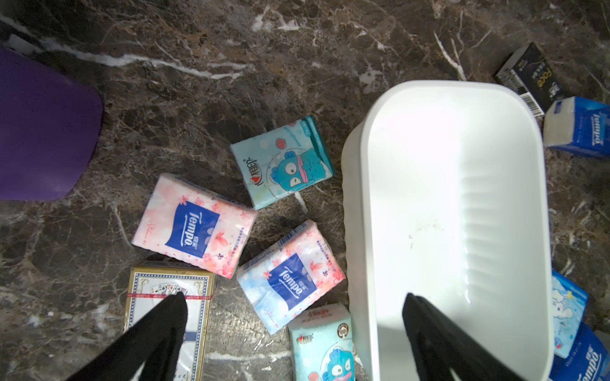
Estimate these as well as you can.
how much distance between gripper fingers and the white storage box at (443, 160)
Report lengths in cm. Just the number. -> 22.0
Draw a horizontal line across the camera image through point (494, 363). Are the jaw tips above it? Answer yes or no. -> Yes.
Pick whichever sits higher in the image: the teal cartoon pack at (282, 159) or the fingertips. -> The teal cartoon pack at (282, 159).
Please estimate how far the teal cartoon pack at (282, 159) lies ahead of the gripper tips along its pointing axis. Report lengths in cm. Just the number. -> 9.7
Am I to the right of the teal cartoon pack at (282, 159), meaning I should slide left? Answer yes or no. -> Yes.
